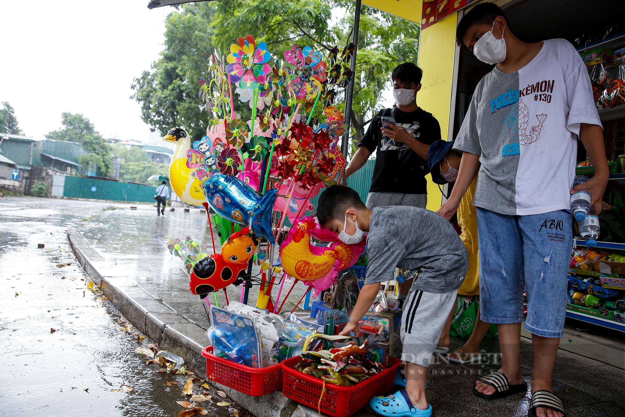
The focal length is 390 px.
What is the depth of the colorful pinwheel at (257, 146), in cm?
208.8
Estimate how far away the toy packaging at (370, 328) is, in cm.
196.7
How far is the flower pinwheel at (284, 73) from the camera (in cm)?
216.4
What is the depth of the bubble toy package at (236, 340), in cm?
181.2
